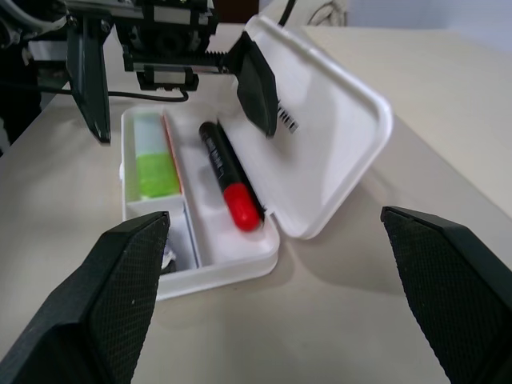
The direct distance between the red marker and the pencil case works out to 2 inches.
